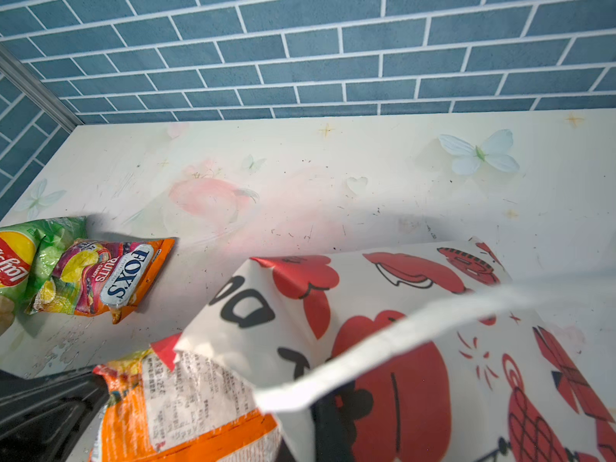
Distance of the spot at column 190, row 283 from the lens?
About 374 mm from the camera.

Tell me how far it is between the spot at column 118, row 284 and the spot at column 190, row 283.
They're about 90 mm apart.

depth of the spot at column 445, row 57
Estimated at 404 mm.

How far does the camera sit from the spot at column 34, row 68?
About 583 mm from the camera.

